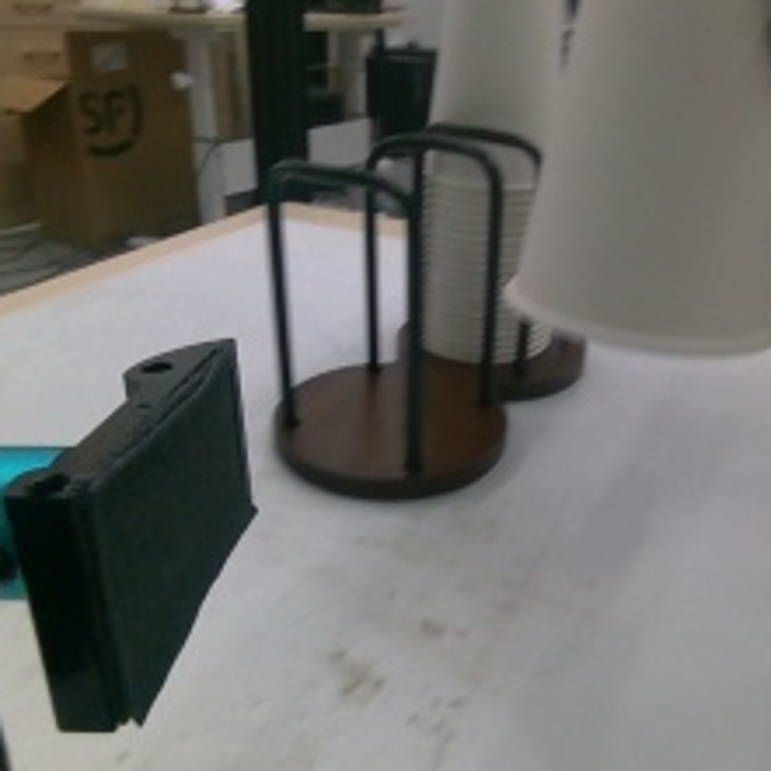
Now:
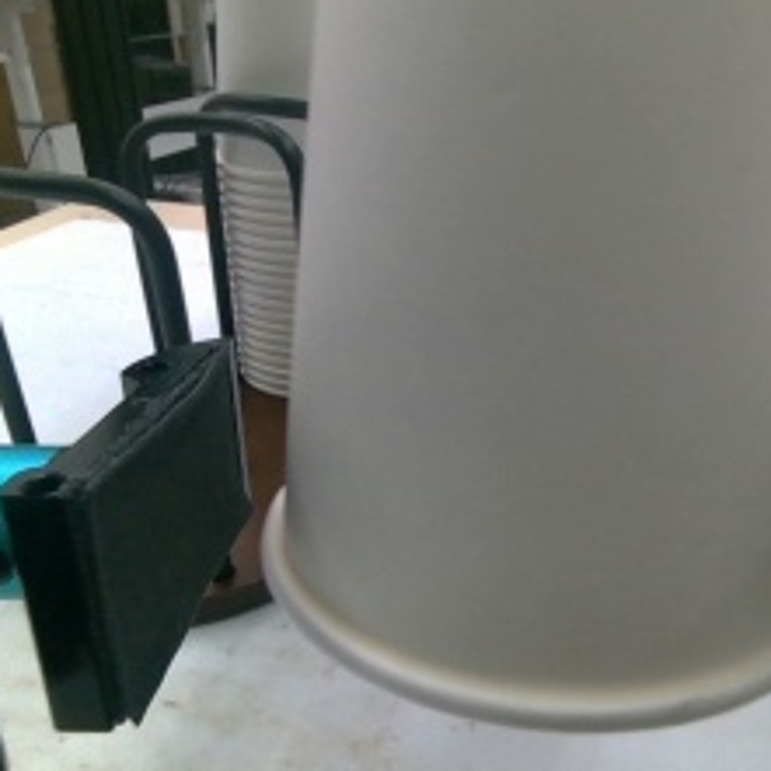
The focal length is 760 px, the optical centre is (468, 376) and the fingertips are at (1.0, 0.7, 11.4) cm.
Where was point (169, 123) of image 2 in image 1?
[402, 145]
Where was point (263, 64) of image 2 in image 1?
[473, 100]
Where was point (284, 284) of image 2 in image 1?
[468, 269]
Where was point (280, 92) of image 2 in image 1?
[484, 122]
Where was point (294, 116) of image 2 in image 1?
[497, 141]
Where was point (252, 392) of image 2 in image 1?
[441, 362]
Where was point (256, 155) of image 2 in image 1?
[460, 169]
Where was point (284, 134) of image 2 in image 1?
[488, 154]
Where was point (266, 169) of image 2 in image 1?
[467, 180]
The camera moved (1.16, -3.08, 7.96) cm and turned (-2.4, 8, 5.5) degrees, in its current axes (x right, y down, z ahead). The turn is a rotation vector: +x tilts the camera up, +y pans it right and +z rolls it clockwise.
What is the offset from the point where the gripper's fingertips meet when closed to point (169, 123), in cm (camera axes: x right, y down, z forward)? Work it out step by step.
Same point in image 1: (402, 145)
Lens distortion: small
Without the rotation = (402, 145) rotated by (2.4, -8, -5.5) degrees = (267, 117)
Shift in x = 267 − 169 = 98 px
Pixels from centre = 267 − 468 = -201 px
Depth = (focal length × move right − pixels from centre × move ahead) / shift = (760 × 1.16 − (-201) × 7.96) / 98 = (881.6 − (-1599.96)) / 98 = 2481.56 / 98 = 25.3 cm
Right of the camera = (x − centre x) × depth / focal length = (169 − 468) × 25.3 / 760 = -10.0 cm
Down from the camera = (y − centre y) × depth / focal length = (123 − 376) × 25.3 / 760 = -8.4 cm
Offset = (right, down, depth) − fingertips = (-10.0, -8.4, 25.3) − (1.0, 0.7, 11.4) = (-11.0, -9.1, 13.9) cm
Between the fingers? no
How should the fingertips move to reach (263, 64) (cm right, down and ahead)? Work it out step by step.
Same point in image 1: (473, 100)
Lens distortion: small
Without the rotation = (473, 100) rotated by (2.4, -8, -5.5) degrees = (337, 66)
Shift in x = 337 − 263 = 74 px
Pixels from centre = 337 − 468 = -131 px
Depth = (focal length × move right − pixels from centre × move ahead) / shift = (760 × 1.16 − (-131) × 7.96) / 74 = (881.6 − (-1042.76)) / 74 = 1924.36 / 74 = 26.0 cm
Right of the camera = (x − centre x) × depth / focal length = (263 − 468) × 26.0 / 760 = -7.0 cm
Down from the camera = (y − centre y) × depth / focal length = (64 − 376) × 26.0 / 760 = -10.7 cm
Offset = (right, down, depth) − fingertips = (-7.0, -10.7, 26.0) − (1.0, 0.7, 11.4) = (-8.0, -11.4, 14.6) cm
Between the fingers? no
